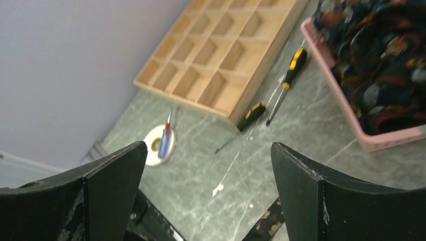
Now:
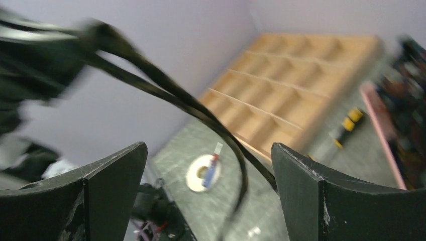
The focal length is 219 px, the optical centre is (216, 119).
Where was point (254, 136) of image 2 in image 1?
[204, 95]
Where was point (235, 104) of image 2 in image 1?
[180, 69]
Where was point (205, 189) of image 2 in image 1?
[161, 161]
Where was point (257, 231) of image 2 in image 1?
[221, 187]
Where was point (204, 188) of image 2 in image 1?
[160, 160]
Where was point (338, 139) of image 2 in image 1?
[286, 82]
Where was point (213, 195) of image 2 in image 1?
[171, 164]
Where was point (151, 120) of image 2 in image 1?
[90, 102]
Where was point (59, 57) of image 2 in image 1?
moved
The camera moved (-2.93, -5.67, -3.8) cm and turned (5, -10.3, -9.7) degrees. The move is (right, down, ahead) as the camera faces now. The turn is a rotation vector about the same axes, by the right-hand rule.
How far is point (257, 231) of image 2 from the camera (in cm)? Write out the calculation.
Match in image 1: (221, 187)
Lens distortion: small
Without the rotation = (221, 187) rotated by (-5, 10.3, 9.7) degrees = (248, 213)
Parallax in y = 213 - 231 = -18 px
Pixels from centre = 213 - 119 = 94 px
Depth = (focal length · move down - pixels from centre · move ahead) / parallax = (219 · (-5.67) - 94 · (-3.8)) / (-18) = (-1241.73 - (-357.2)) / (-18) = -884.53 / (-18) = 49.1 cm
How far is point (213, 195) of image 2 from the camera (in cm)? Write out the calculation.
Match in image 1: (171, 164)
Lens distortion: small
Without the rotation = (171, 164) rotated by (-5, 10.3, 9.7) degrees = (202, 178)
Parallax in y = 178 - 195 = -17 px
Pixels from centre = 178 - 119 = 59 px
Depth = (focal length · move down - pixels from centre · move ahead) / parallax = (219 · (-5.67) - 59 · (-3.8)) / (-17) = (-1241.73 - (-224.2)) / (-17) = -1017.53 / (-17) = 59.9 cm
